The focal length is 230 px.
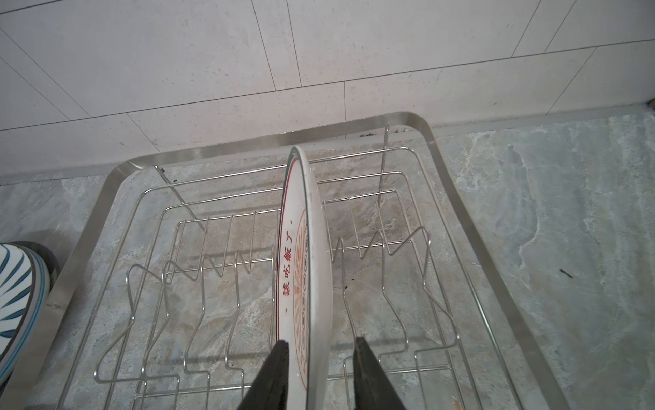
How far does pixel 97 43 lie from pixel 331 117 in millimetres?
303

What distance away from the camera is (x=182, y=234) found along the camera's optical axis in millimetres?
320

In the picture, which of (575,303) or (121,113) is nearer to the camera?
(575,303)

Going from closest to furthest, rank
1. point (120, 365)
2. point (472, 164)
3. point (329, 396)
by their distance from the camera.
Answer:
point (329, 396) < point (120, 365) < point (472, 164)

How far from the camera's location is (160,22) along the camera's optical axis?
10.32 inches

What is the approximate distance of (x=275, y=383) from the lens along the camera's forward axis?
0.070 m

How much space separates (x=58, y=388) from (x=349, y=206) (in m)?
0.377

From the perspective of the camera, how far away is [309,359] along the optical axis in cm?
8.3

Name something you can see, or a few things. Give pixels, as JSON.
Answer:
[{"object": "upright wire prongs", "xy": [198, 284]}]

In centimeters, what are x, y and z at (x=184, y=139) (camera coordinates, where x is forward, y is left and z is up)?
(39.8, 22.6, 13.2)

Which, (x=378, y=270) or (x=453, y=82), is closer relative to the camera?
(x=378, y=270)

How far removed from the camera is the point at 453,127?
34.9cm

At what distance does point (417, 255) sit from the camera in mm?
263

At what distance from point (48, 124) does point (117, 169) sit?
0.947ft

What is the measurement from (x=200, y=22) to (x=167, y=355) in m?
0.349

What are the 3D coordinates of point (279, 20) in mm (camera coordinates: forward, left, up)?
(262, 41, 214)

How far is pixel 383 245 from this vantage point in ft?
0.896

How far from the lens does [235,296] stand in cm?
26.8
